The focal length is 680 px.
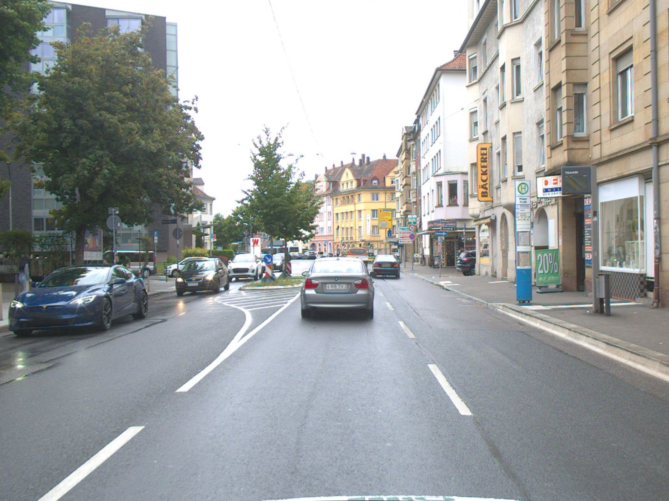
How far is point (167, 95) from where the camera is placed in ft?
108

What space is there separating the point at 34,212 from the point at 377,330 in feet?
158

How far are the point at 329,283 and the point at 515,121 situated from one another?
17.9m

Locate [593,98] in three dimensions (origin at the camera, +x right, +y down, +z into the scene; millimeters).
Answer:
(8204, -4606, 21035)

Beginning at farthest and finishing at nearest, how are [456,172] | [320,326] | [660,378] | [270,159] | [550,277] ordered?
[456,172] > [270,159] > [550,277] > [320,326] > [660,378]

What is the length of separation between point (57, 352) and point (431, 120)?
182 ft

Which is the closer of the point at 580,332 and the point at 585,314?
the point at 580,332

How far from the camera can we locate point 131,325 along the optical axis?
632 inches

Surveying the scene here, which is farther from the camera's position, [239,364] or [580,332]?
[580,332]

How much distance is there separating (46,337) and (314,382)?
8.67 metres

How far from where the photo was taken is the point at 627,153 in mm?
18227

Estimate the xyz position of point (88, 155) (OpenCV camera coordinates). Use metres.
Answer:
(-10.31, -3.81, 28.83)

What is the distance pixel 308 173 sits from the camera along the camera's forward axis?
102 feet

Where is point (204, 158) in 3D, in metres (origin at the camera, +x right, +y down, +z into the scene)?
(-7.39, -4.99, 38.80)

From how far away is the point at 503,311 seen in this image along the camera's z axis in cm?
1923

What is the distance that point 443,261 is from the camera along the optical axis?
5709cm

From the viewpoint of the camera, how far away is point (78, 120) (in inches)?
1149

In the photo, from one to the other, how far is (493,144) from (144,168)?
18040 mm

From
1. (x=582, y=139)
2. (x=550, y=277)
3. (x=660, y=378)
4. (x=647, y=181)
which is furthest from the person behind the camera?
(x=550, y=277)

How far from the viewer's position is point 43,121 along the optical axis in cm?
2934

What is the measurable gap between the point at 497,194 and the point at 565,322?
22089 mm

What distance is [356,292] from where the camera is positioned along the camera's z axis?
1503 cm
